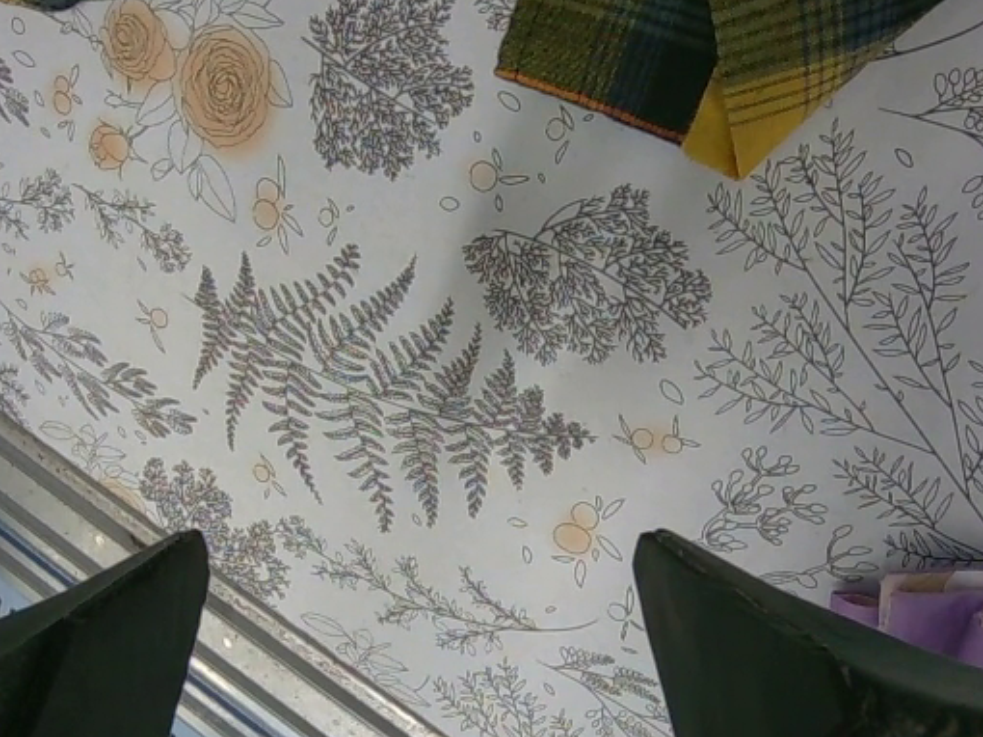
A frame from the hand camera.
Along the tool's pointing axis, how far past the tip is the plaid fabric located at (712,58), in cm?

11.5cm

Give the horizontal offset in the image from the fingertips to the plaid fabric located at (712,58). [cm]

right 7.3cm

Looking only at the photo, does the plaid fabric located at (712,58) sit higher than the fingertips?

yes

